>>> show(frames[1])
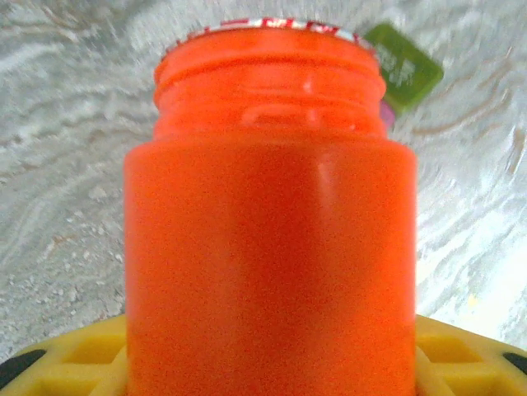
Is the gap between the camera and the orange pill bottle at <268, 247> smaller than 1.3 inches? nope
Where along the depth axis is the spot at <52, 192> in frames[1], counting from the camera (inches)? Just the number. 7.3
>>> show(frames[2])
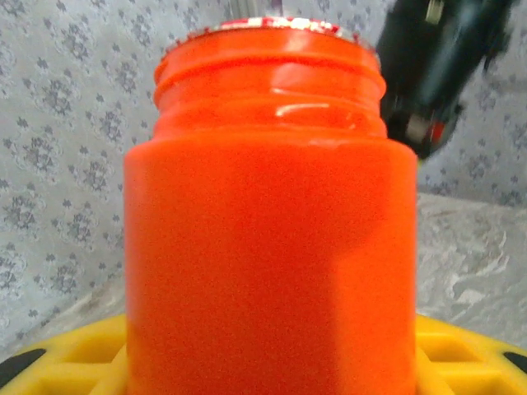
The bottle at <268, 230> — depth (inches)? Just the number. 1.9
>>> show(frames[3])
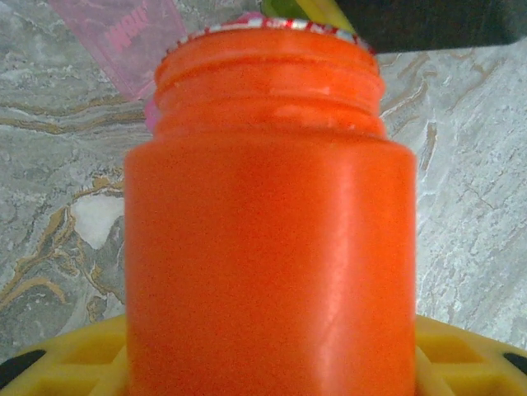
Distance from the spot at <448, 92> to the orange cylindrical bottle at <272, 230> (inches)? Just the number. 6.1
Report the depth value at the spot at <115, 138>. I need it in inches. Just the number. 4.8
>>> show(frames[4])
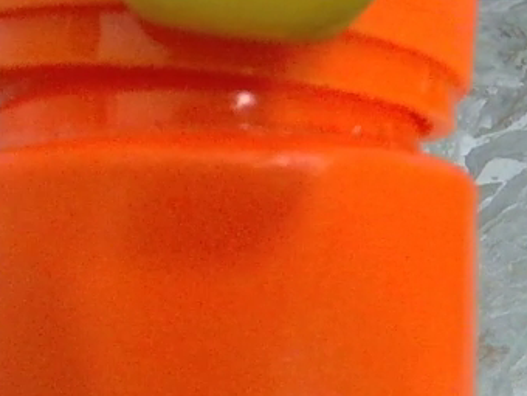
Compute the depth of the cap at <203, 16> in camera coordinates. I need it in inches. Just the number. 1.9
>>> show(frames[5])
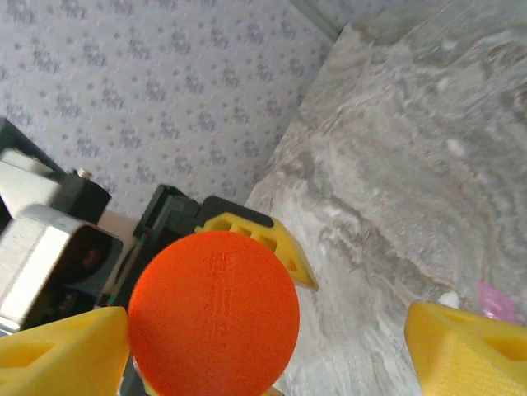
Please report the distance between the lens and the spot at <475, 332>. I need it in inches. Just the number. 2.8
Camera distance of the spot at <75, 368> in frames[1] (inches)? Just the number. 2.3
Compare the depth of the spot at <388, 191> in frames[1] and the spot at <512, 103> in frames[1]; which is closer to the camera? spot at <388, 191> in frames[1]
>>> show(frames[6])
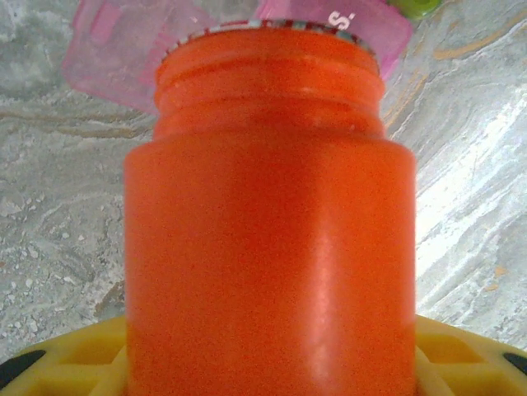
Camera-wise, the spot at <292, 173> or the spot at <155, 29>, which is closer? spot at <292, 173>
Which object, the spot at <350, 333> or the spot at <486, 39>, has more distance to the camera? spot at <486, 39>
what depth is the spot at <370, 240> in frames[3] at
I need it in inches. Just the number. 2.0
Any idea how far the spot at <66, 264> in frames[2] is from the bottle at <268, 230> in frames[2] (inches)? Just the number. 22.7
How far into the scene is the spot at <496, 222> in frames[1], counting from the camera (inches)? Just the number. 6.1
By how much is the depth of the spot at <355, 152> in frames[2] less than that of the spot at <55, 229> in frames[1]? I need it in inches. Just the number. 5.3
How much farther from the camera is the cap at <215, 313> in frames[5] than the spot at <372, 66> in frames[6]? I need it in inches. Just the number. 1.1
